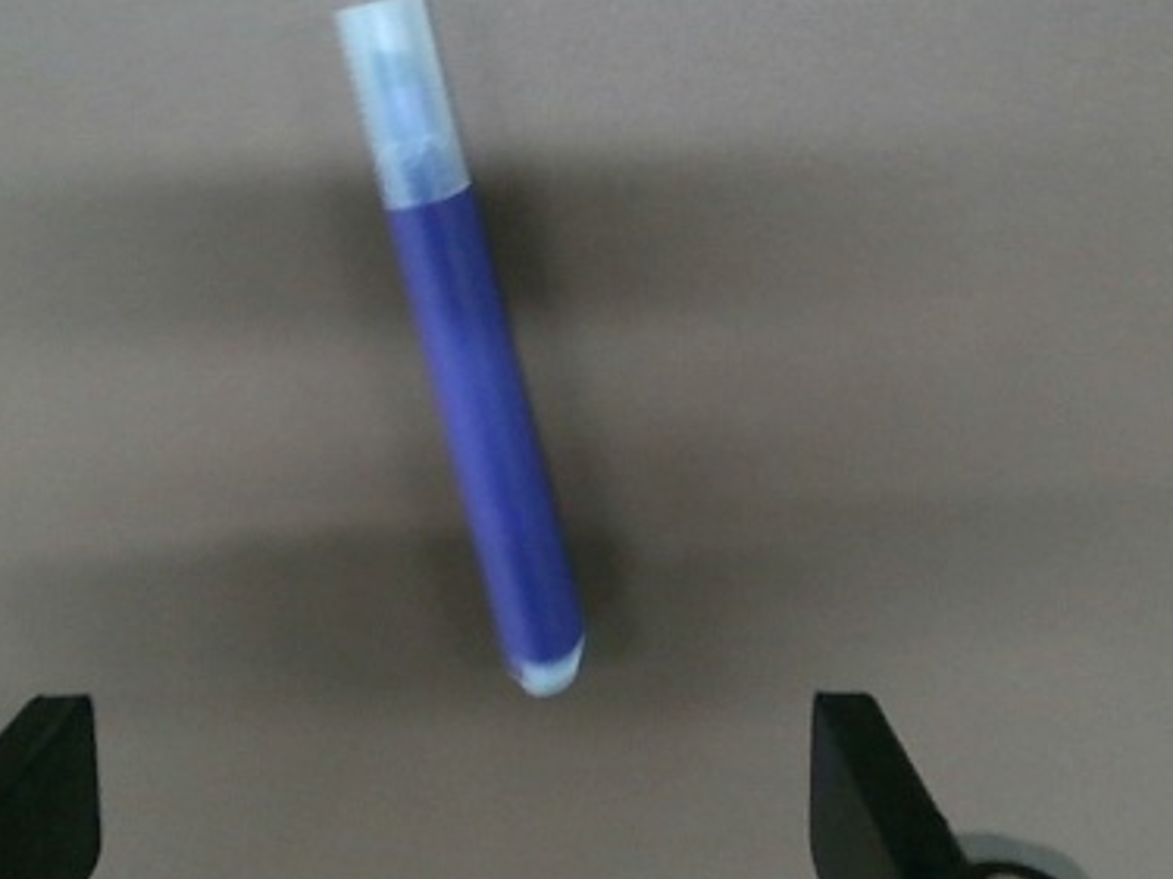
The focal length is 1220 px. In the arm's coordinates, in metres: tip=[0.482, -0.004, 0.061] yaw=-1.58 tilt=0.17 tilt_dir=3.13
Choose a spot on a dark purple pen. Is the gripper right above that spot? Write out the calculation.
Dark purple pen: at (477, 408)
Spot straight below the gripper: (476, 512)
Offset right in the image ≈ 0.001 m
Offset up in the image ≈ 0.021 m
Image right, in the arm's axes = (cos(yaw), sin(yaw)) = (cos(-1.58), sin(-1.58)) = (-0.009, -1.000)
Image up, in the arm's axes = (-sin(yaw), cos(yaw)) = (1.000, -0.009)
Move = offset right × image right + offset up × image up = 0.001 × (-0.009, -1.000) + 0.021 × (1.000, -0.009) = (0.021, -0.001) m
Target = tip + move = (0.482, -0.004) + (0.021, -0.001) = (0.503, -0.005) m
Distance to move = √(0.021² + (-0.001)²) = 0.021 m
Lined up (within 0.02 m)? 0.021 ≥ 0.02, so no
